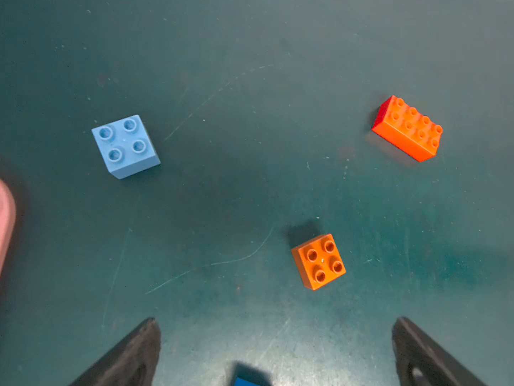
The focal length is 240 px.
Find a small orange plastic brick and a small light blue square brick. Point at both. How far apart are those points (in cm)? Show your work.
Small orange plastic brick: at (318, 261), depth ≈ 18.5 cm
Small light blue square brick: at (126, 146), depth ≈ 17.1 cm
Offset across the image ≈ 16.2 cm
Depth offset = 18.5 − 17.1 = 1.4 cm
Straight-line distance = √(offset across the image² + depth offset²) = √(16.2² + 1.4²) = 16.3 cm
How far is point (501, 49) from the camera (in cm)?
31.5
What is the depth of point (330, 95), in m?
0.238
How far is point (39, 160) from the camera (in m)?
0.169
